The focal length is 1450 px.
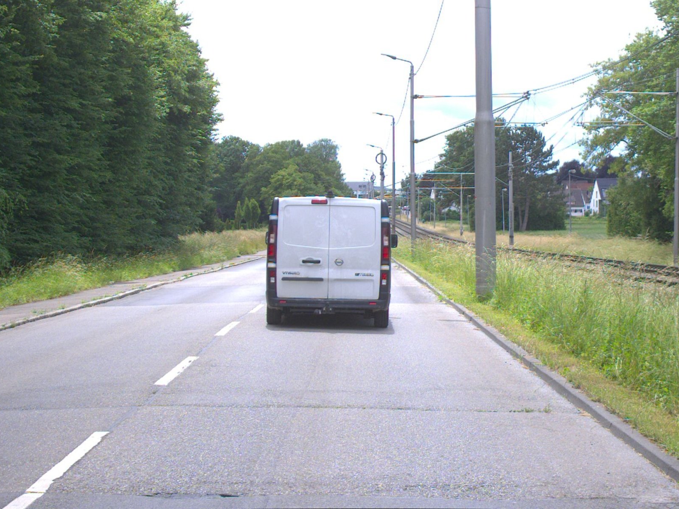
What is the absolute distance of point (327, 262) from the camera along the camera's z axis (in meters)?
20.5

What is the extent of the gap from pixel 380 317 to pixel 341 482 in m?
12.4

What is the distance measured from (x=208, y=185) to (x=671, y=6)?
26.7 m

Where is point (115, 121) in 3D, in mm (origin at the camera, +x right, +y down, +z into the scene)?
(-7456, -4420, 48523)

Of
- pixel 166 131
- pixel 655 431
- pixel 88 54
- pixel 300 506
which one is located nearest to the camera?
pixel 300 506

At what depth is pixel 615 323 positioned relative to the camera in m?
15.8

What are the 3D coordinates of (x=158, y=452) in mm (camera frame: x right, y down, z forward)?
(-1216, 1321, 9785)

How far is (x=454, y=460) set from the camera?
31.5 feet

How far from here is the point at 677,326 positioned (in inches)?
513

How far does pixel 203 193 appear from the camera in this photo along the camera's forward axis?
7744cm

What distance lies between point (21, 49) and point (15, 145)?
3.15 meters

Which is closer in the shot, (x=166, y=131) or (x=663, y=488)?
(x=663, y=488)

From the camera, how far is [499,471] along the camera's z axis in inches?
362

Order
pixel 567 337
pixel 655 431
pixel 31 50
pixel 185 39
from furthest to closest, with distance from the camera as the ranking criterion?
pixel 185 39
pixel 31 50
pixel 567 337
pixel 655 431

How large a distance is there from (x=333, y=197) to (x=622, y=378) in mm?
7609

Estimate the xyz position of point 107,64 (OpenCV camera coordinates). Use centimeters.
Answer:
(-786, -638, 4928)

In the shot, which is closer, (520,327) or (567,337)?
(567,337)

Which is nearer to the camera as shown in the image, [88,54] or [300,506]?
[300,506]

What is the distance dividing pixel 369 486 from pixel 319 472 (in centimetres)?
51

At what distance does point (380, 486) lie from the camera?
864cm

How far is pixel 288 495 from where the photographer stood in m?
8.44

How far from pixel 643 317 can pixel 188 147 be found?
182 feet

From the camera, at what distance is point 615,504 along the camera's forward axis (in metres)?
8.29
